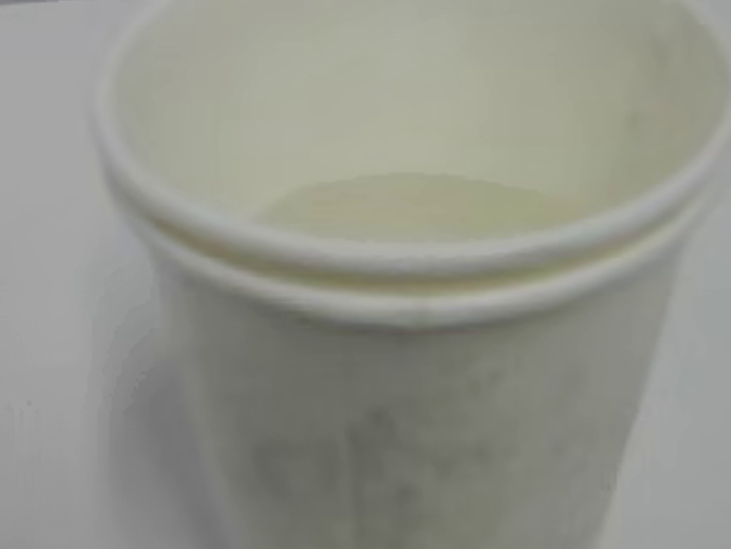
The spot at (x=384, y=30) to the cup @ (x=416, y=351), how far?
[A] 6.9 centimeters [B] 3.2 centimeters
A
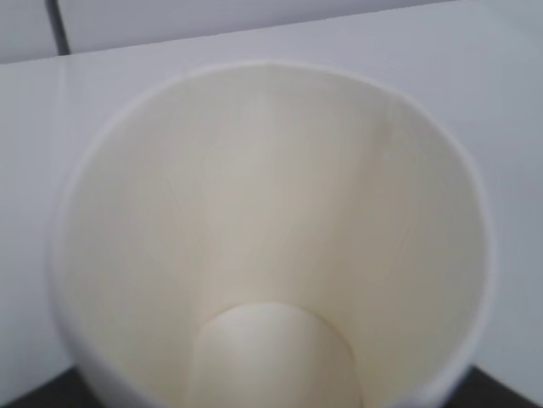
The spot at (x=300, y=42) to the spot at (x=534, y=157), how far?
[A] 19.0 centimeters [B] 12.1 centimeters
A
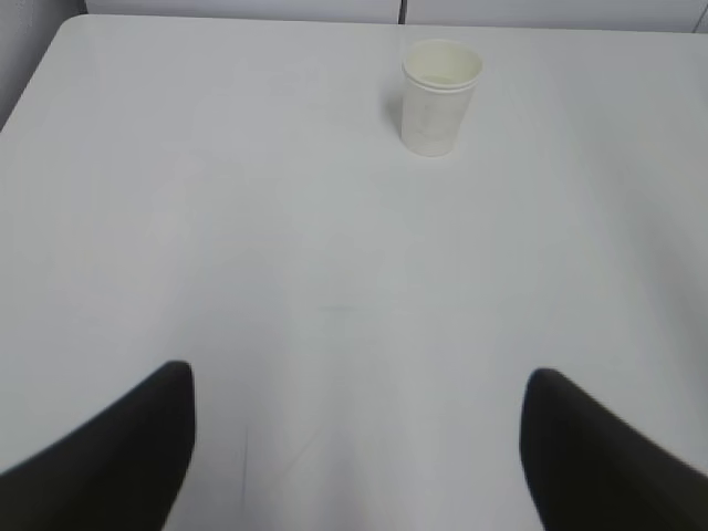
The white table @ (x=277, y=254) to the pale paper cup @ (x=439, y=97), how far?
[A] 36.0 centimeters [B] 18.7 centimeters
B
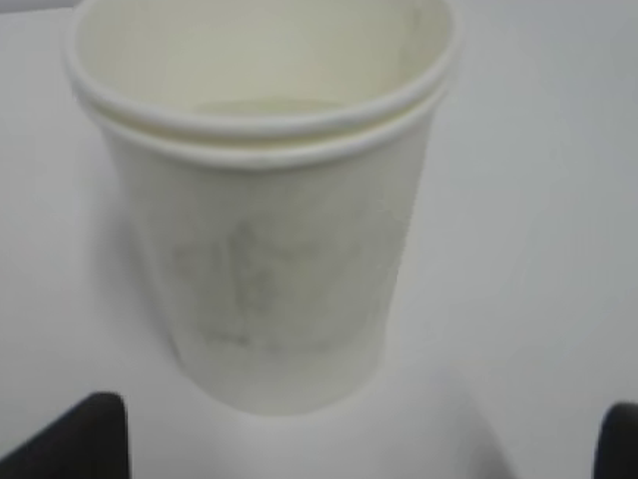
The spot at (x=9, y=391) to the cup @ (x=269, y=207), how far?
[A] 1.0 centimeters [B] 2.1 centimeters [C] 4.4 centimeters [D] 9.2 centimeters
D
